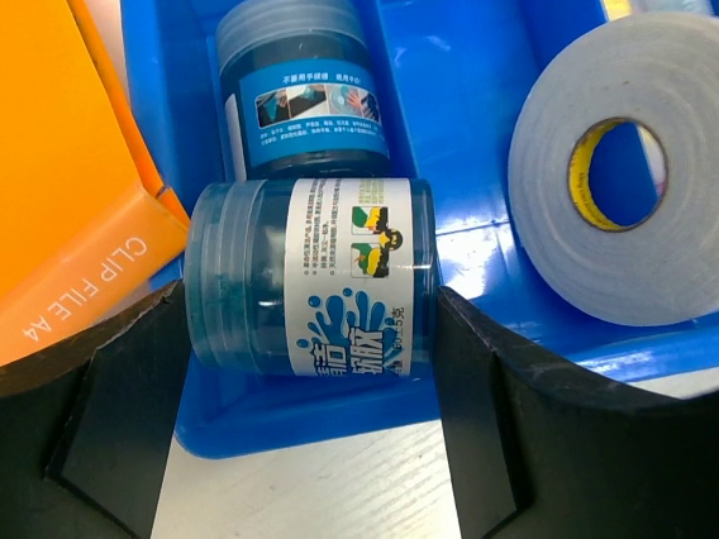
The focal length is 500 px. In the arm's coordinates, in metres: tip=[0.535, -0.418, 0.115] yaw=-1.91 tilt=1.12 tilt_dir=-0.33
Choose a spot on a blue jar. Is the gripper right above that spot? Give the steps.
Blue jar: pixel (308, 267)
Going straight down, the gripper lands at: (311, 296)
Gap right in the picture ≈ 0.001 m
Gap up in the picture ≈ 0.004 m
Picture right, in the arm's axes = (cos(yaw), sin(yaw)) = (cos(-1.91), sin(-1.91)) = (-0.333, -0.943)
Picture up, in the arm's axes = (-sin(yaw), cos(yaw)) = (0.943, -0.333)
Move = gap right × picture right + gap up × picture up = 0.001 × (-0.333, -0.943) + 0.004 × (0.943, -0.333) = (0.003, -0.002) m
Target = tip + move = (0.535, -0.418) + (0.003, -0.002) = (0.538, -0.420) m
Distance to move = √(0.003² + (-0.002)²) = 0.004 m
Lined up (within 0.02 m)? 0.004 < 0.02, so yes
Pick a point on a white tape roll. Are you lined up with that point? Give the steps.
White tape roll: pixel (694, 96)
Going straight down, the gripper lands at: (311, 296)
Gap right in the picture ≈ 0.118 m
Gap up in the picture ≈ 0.061 m
Picture right, in the arm's axes = (cos(yaw), sin(yaw)) = (cos(-1.91), sin(-1.91)) = (-0.333, -0.943)
Picture up, in the arm's axes = (-sin(yaw), cos(yaw)) = (0.943, -0.333)
Move = gap right × picture right + gap up × picture up = 0.118 × (-0.333, -0.943) + 0.061 × (0.943, -0.333) = (0.018, -0.132) m
Target = tip + move = (0.535, -0.418) + (0.018, -0.132) = (0.553, -0.550) m
Distance to move = √(0.018² + (-0.132)²) = 0.133 m
Lined up (within 0.02 m)? 0.133 ≥ 0.02, so no
